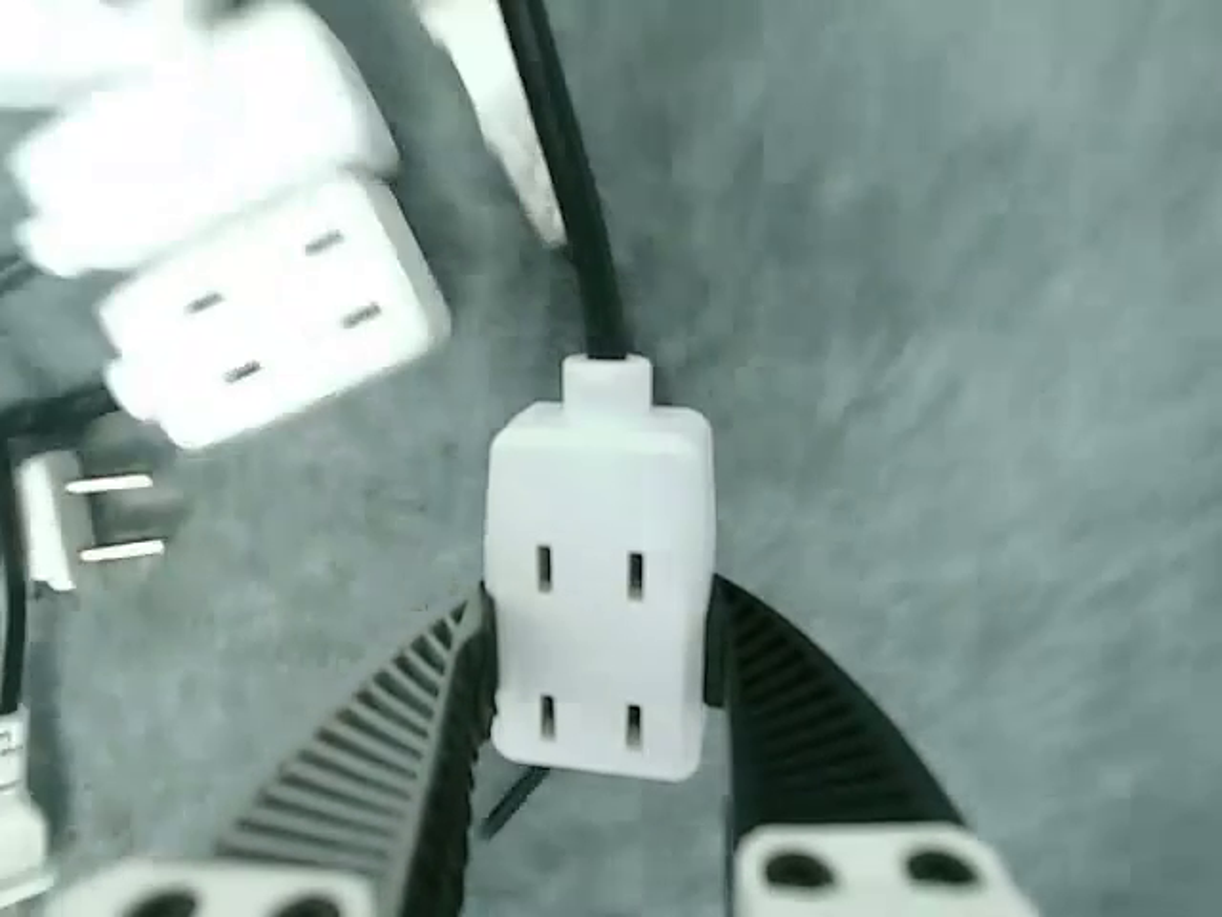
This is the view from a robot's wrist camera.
Input: Please, the length of the white two-prong plug near column 600, row 533? [inches] Round it.
Output: Around 2in
Input: check: width of the white two-prong plug near column 600, row 533 < 2.6in? Return a boolean.
Output: True
Input: The white two-prong plug near column 600, row 533 — depth? [inches] Round it.
Output: Around 4in
